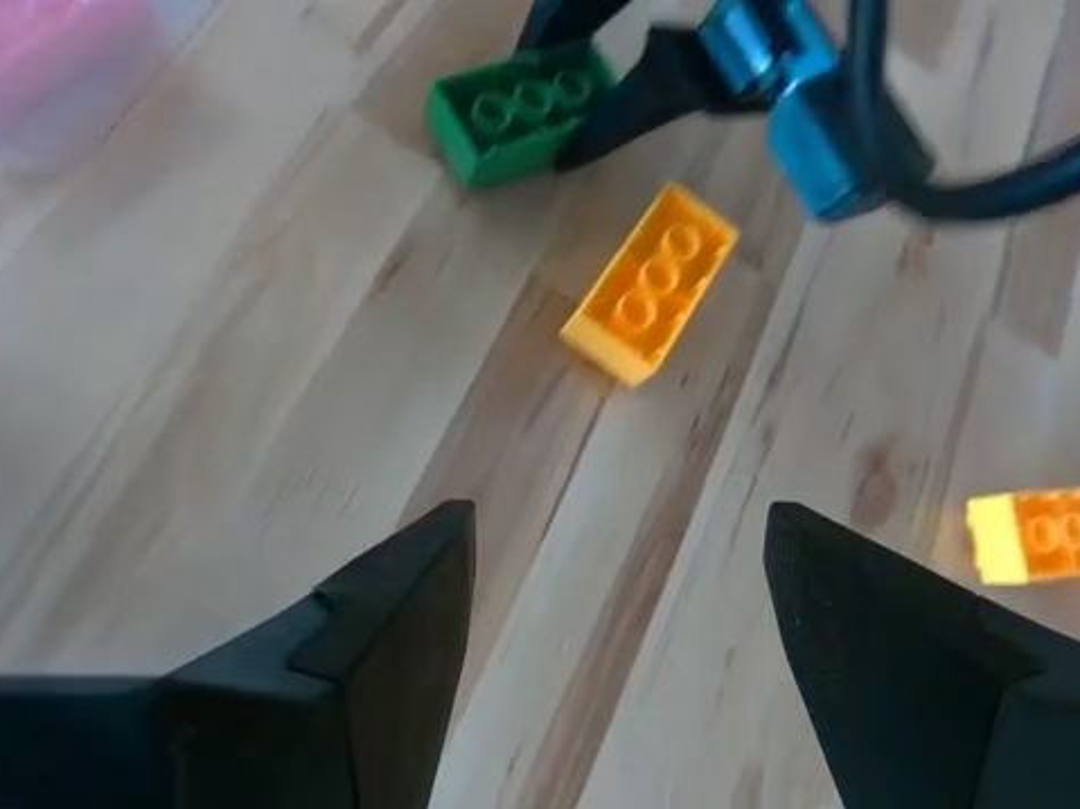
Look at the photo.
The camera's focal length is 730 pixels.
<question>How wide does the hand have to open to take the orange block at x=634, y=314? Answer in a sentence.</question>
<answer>It's about 1.3 inches across.</answer>
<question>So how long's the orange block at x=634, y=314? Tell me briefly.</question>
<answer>2.7 inches end to end.</answer>
